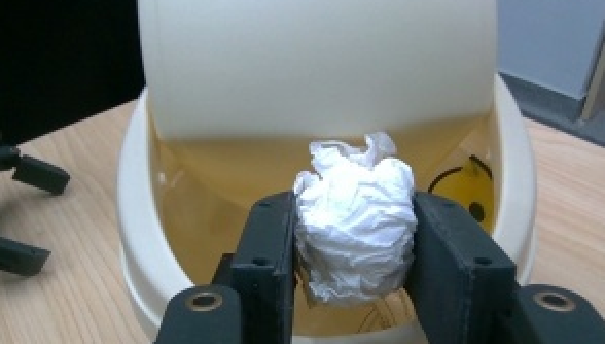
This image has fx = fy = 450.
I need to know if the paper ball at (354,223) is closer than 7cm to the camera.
no
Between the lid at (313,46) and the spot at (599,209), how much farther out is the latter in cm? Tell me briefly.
Close to 21.0cm.
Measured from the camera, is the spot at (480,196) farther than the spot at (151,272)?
yes
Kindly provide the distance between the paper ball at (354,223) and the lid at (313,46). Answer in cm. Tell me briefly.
About 4.2cm, straight-line.
